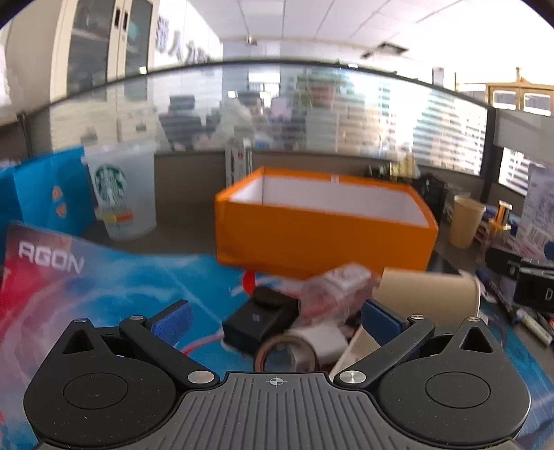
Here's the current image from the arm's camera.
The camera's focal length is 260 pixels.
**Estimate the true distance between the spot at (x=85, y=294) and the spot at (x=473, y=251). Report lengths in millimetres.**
686

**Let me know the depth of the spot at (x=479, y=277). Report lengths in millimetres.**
336

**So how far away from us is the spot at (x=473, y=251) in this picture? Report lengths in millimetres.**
420

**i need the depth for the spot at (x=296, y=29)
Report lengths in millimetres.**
3253

